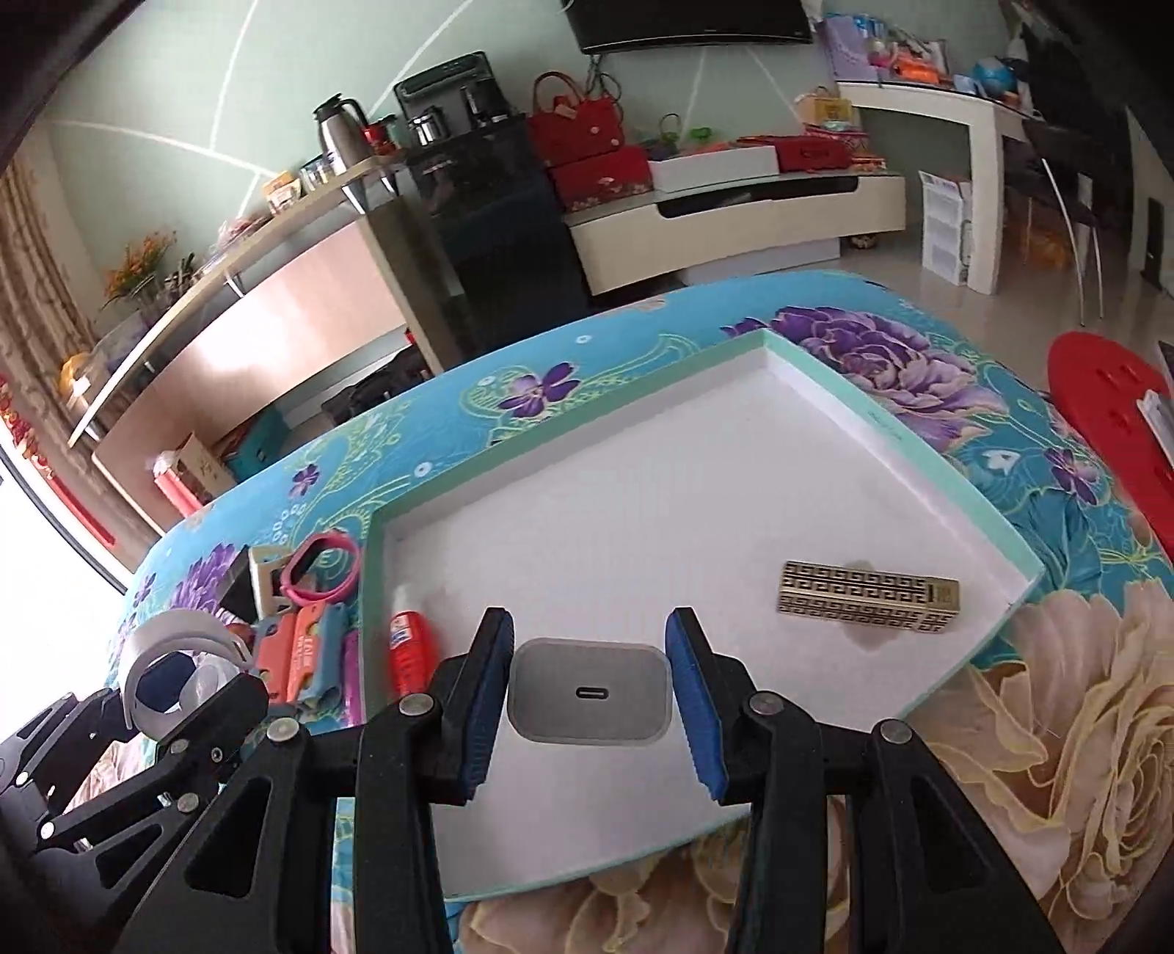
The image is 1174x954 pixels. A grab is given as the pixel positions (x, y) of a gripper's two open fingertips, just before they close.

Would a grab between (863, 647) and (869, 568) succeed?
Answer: Yes

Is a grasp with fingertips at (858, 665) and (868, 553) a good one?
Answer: Yes

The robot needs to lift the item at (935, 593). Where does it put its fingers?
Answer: [[770, 584], [955, 628]]

